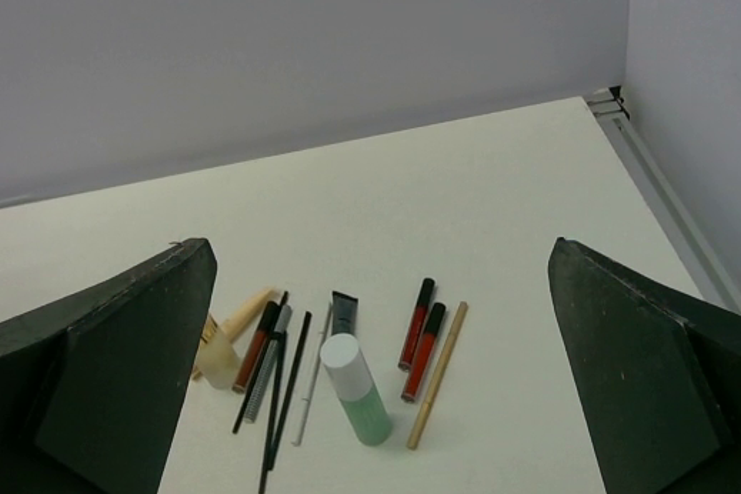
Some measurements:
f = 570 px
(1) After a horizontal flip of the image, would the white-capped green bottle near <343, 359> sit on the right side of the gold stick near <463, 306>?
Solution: yes
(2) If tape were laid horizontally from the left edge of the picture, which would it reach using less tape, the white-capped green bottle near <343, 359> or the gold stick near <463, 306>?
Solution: the white-capped green bottle
